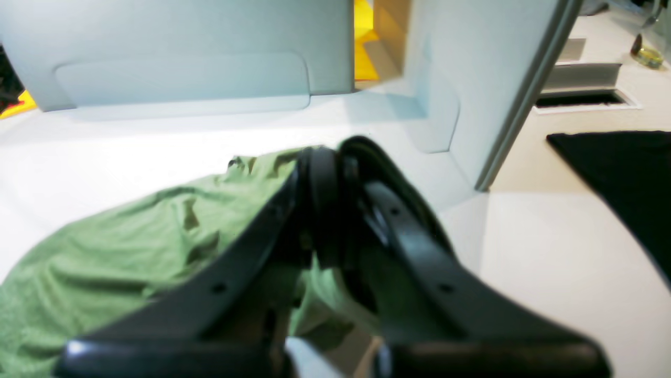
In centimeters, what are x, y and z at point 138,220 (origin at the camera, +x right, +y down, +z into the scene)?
(-29.1, 4.6, 42.1)

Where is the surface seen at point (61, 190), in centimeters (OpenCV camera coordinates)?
(-45.0, 0.2, 46.5)

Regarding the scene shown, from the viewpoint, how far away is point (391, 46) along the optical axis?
760 millimetres

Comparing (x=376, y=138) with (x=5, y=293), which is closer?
(x=5, y=293)

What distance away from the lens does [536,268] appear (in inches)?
14.31

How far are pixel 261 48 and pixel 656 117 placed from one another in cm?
86.7

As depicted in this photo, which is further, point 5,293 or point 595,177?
point 595,177

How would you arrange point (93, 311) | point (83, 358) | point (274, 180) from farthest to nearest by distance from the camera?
1. point (274, 180)
2. point (93, 311)
3. point (83, 358)

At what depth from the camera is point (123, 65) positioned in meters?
0.608

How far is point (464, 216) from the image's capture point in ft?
1.384

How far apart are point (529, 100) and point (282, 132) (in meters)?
0.413

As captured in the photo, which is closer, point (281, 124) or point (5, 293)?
point (5, 293)

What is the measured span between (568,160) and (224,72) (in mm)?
699

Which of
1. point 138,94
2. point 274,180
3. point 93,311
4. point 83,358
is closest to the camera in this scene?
point 83,358

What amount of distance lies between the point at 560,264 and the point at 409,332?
40.9cm

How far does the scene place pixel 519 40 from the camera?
12.83 inches

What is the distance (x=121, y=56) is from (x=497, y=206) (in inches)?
30.45

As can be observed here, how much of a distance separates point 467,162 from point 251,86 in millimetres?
488

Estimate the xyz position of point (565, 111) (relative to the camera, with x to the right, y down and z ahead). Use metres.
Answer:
(0.505, -0.173, 0.629)

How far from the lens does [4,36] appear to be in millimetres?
552

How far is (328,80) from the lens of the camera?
657 mm

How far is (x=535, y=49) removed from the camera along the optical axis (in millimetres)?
306

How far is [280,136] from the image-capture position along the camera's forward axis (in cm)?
56.8
